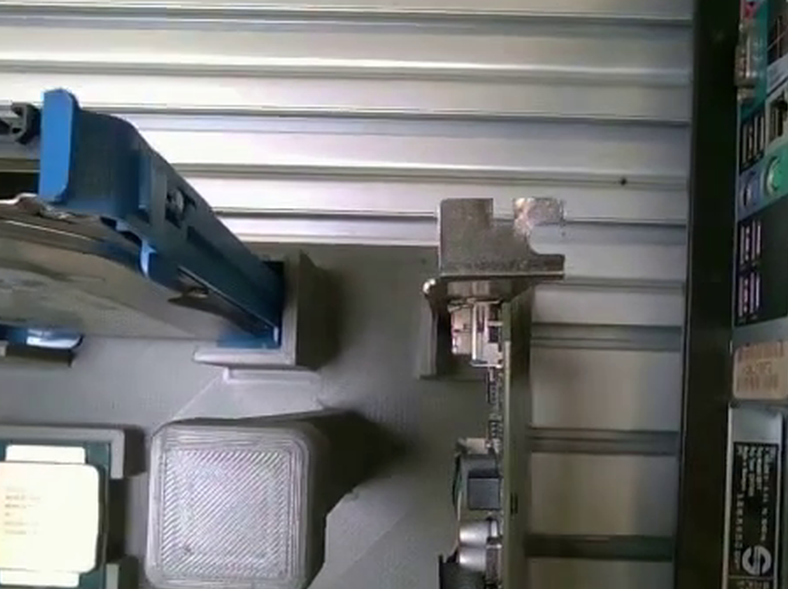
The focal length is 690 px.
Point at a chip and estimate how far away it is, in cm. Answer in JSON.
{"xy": [42, 514], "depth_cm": 23.9}
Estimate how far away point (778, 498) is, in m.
0.235
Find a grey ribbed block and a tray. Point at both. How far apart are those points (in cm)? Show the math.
Grey ribbed block: at (236, 503), depth: about 11.3 cm
Tray: at (386, 544), depth: about 25.2 cm
Offset in the image plane: about 4.5 cm
Depth offset = 25.2 - 11.3 = 13.9 cm
Distance = sqrt(offset in the image plane^2 + depth offset^2) = sqrt(4.5^2 + 13.9^2) = 14.6 cm
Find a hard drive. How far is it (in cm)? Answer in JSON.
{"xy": [35, 235], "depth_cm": 11.5}
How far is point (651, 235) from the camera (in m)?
0.261
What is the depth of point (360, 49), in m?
0.267
